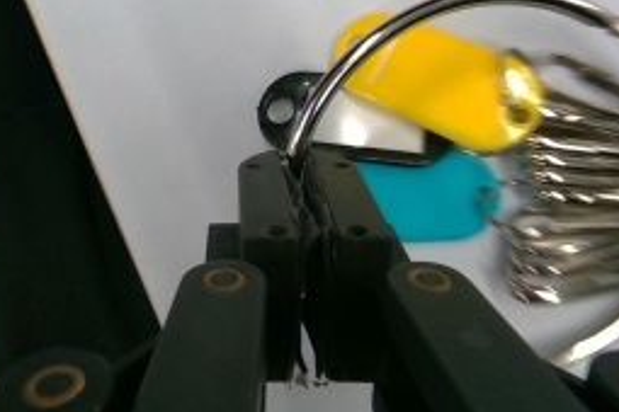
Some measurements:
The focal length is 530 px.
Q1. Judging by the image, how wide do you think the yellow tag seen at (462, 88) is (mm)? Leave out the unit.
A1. 22

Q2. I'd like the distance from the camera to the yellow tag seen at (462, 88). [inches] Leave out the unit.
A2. 4.5

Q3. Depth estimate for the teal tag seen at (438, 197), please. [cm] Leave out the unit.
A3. 12.5

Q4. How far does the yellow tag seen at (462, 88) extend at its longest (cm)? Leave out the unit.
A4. 3.7

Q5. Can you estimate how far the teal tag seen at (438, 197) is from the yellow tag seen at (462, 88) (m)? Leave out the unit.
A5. 0.026

